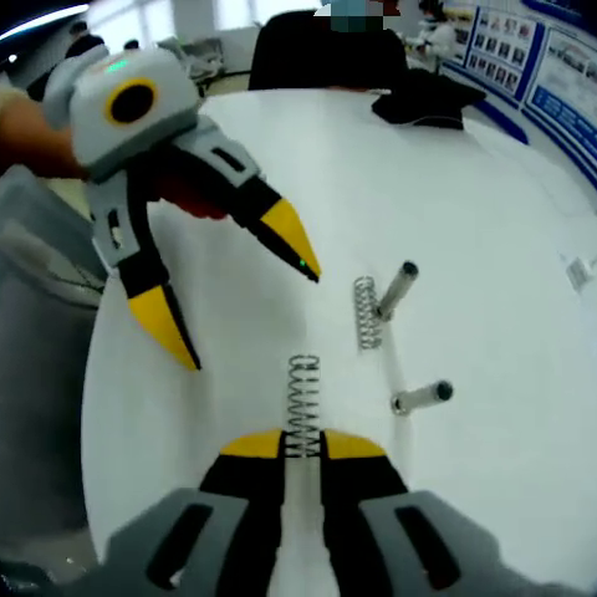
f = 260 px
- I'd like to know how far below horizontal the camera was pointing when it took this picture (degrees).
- 61°
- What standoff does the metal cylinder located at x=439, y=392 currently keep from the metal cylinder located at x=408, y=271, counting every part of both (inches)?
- 2.1 inches
